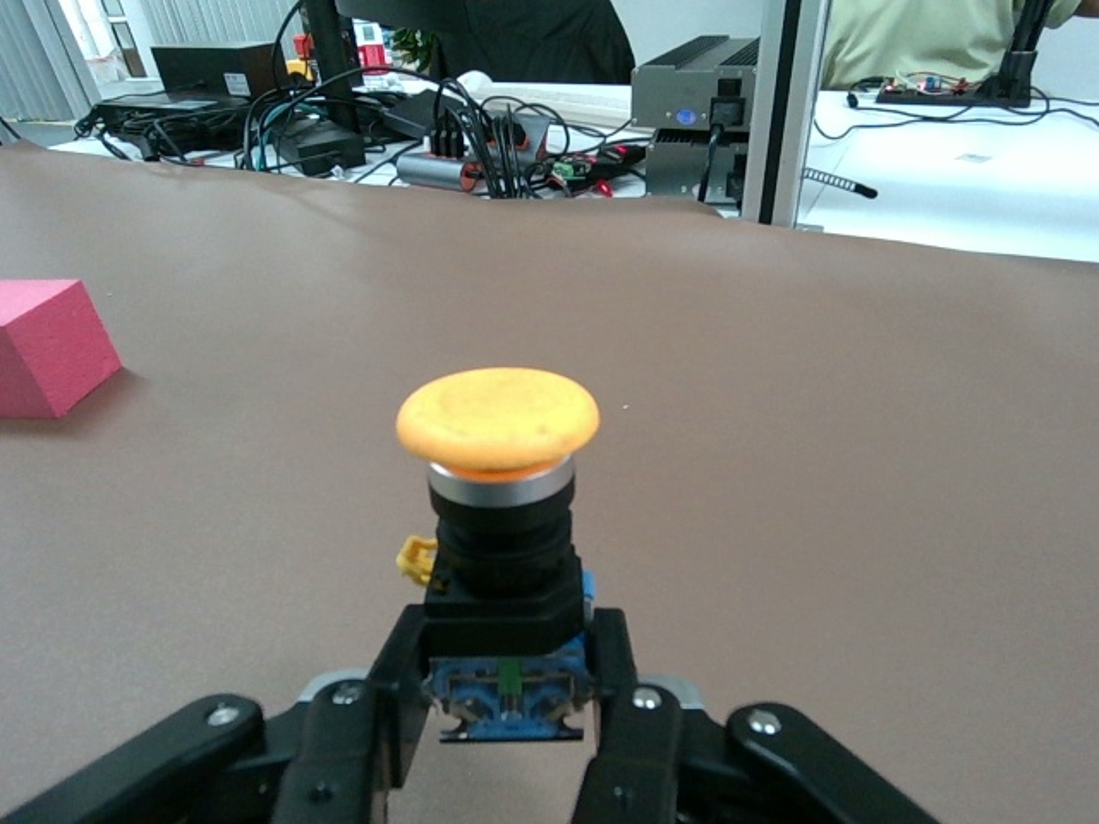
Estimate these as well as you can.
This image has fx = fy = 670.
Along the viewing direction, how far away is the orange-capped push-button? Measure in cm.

11.7

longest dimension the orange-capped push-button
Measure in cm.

3.6

